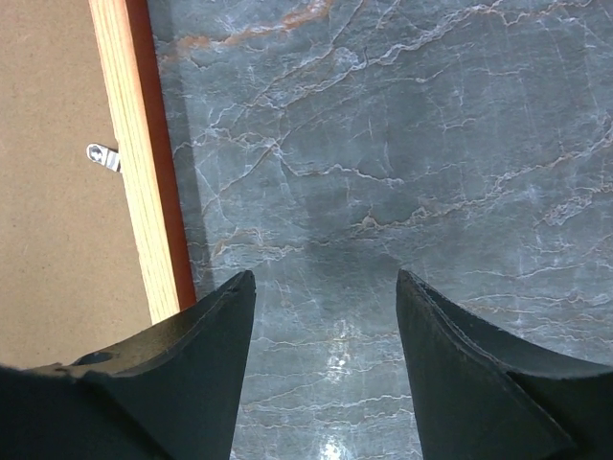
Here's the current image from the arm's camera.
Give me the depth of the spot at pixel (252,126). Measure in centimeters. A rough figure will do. The camera is 18 centimeters from the spot at pixel (252,126).
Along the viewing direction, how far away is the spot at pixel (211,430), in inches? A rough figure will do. Maybe 4 inches.
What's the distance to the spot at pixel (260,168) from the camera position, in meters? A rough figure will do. That's 0.18 meters.
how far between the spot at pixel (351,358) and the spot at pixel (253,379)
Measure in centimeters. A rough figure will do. Roughly 5 centimeters.
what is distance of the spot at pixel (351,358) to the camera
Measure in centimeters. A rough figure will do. 20 centimeters or so.
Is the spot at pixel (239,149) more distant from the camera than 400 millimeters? no
